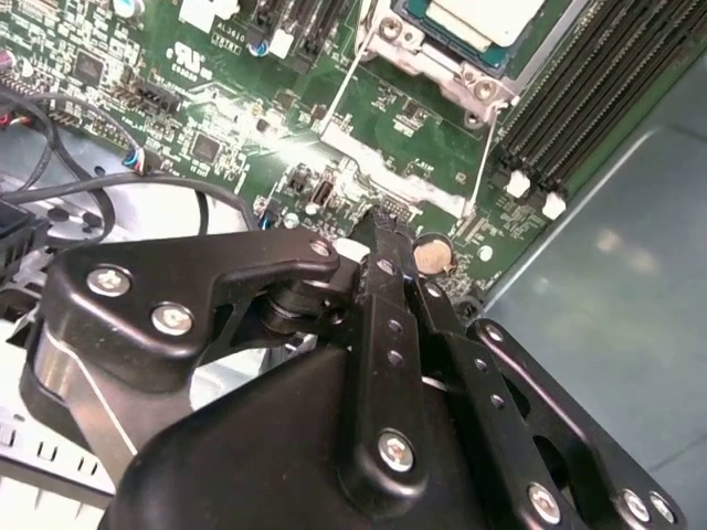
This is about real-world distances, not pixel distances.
distance from the spot at pixel (454,158) to the spot at pixel (379,48) is roughly 59 mm
The camera's distance to the spot at pixel (367,106) comes out to 193 mm.
Looking through the camera, the spot at pixel (379,48) is about 176 mm away.
